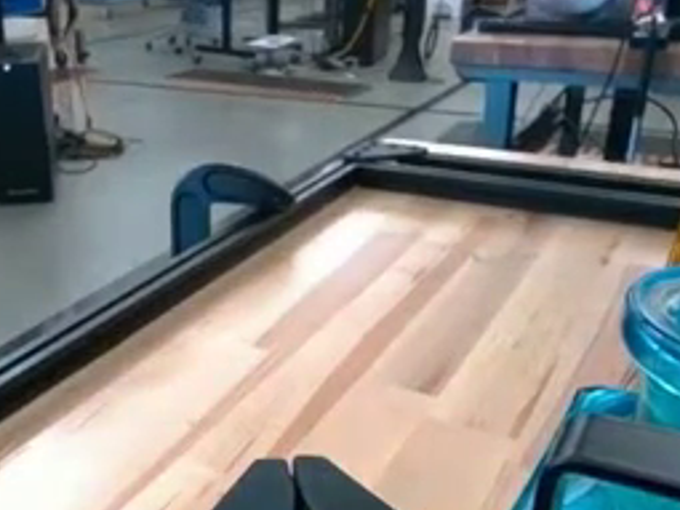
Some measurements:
Operator: Of the two, the spot at pixel x=137, y=118 and the spot at pixel x=182, y=220, which is closest to the camera?
Robot: the spot at pixel x=182, y=220
Operator: how far away is the spot at pixel x=169, y=78 from the camera in this shot
Robot: 5.95 m
Operator: How much distance separates the camera from the spot at pixel x=262, y=60?
Robot: 6.22 m
